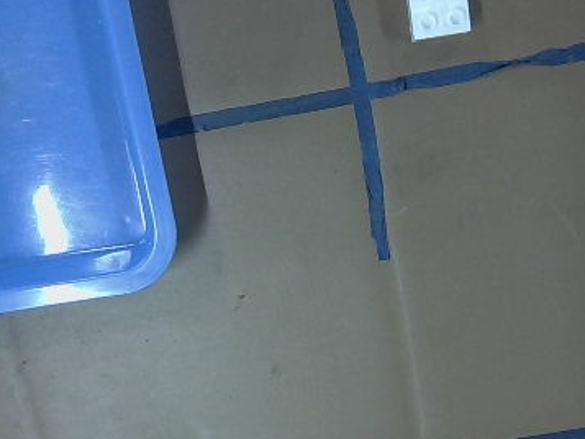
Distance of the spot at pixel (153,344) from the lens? 48.6 cm.
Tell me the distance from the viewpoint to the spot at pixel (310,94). 44.9 cm.
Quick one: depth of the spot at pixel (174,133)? 46.0 cm.
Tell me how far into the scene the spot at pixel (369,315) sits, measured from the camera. 47.0 cm.
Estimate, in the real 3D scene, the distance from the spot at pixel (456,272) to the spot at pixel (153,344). 19.6 cm.
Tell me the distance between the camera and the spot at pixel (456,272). 46.1 cm.
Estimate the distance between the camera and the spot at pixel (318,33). 44.2 cm.
